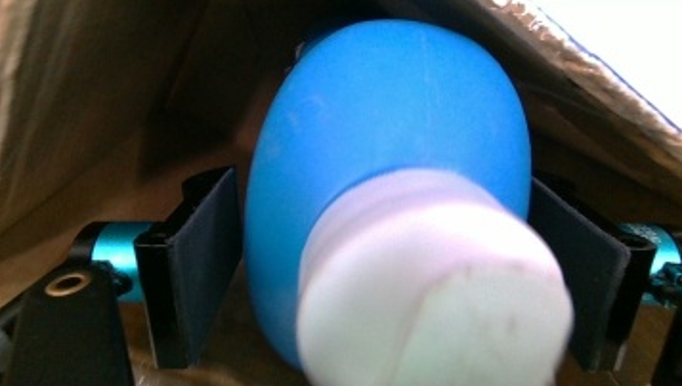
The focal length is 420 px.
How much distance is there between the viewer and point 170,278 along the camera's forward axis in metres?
0.07

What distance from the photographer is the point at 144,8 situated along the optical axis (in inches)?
4.51

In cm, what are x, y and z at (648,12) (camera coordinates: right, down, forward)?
(17.3, -10.1, 23.1)

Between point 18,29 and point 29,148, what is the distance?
0.03 m

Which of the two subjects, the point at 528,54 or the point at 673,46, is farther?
the point at 673,46

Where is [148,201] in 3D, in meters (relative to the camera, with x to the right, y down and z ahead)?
(-0.061, 0.003, 0.130)

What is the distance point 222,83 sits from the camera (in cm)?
22.1

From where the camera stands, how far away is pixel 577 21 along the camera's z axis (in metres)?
0.23

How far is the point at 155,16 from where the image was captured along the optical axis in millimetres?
129

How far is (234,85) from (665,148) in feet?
0.64

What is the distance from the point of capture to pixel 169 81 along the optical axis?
7.88 inches

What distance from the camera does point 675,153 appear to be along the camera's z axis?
0.08 metres

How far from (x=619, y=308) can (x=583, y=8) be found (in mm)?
214

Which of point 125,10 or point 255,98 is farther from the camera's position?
point 255,98

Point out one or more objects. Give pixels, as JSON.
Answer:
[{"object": "blue bottle", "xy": [390, 169]}]

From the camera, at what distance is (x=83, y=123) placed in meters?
0.11

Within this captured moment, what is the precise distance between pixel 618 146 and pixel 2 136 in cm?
12.6
